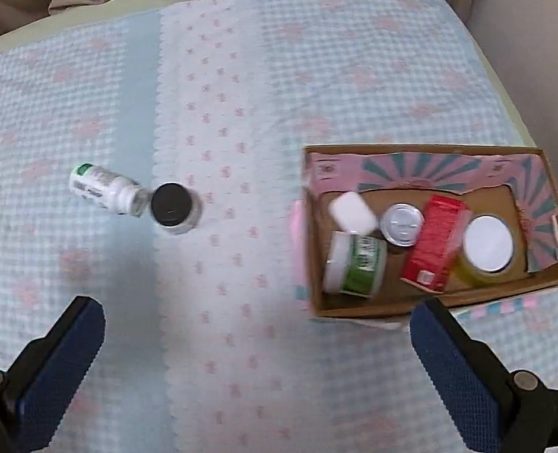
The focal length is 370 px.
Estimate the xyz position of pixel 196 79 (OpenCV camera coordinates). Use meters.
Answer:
(-0.126, -0.228, 0.519)

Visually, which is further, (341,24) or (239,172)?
(341,24)

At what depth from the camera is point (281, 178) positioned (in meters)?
0.464

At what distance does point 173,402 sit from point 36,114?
51.3 cm

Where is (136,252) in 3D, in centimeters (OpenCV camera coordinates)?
(-17.9, 3.5, 43.2)

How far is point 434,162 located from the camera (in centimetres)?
38.7

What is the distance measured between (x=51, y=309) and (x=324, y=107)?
1.540 ft

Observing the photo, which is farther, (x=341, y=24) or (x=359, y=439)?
(x=341, y=24)

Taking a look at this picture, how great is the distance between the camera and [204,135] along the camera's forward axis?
48.6 cm

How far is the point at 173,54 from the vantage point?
0.538 metres

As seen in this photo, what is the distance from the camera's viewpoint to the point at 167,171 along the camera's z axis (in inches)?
18.52

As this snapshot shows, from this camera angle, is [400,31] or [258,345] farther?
[400,31]

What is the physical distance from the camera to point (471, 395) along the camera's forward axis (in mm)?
73

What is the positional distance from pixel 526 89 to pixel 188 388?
86.5 cm

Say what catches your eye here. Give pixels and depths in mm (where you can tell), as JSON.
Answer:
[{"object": "cardboard box", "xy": [379, 308]}, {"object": "green-labelled jar", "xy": [358, 263], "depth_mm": 353}, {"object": "checked cloth", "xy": [243, 386], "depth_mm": 378}, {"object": "red carton", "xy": [436, 248], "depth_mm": 366}]

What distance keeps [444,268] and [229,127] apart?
0.335 metres

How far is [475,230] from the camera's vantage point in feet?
1.277

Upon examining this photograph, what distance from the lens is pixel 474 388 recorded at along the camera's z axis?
0.239 ft
